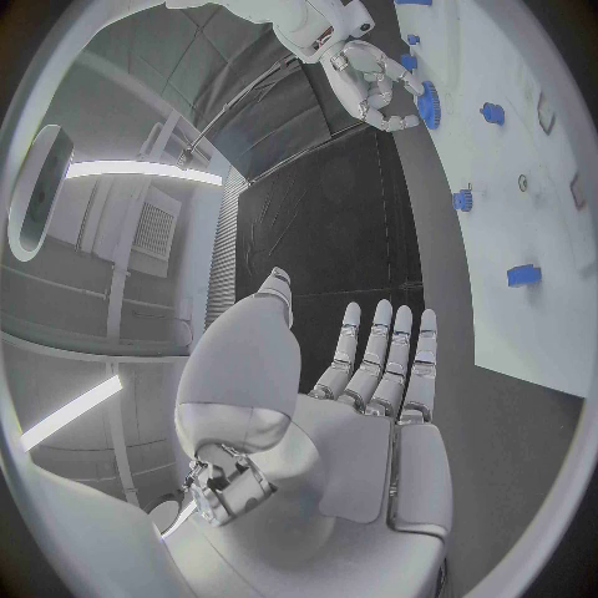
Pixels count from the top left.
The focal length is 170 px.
The segment joining the surface at <305, 165> and the surface at <167, 213> has a length of 1757 mm.
Looking at the surface at <239, 269> and the surface at <292, 226>, the one further back is the surface at <239, 269>.
The distance from the camera to the surface at <299, 153> comes out to 1081 mm.
The camera sees the surface at <167, 213> at a depth of 1600 mm.
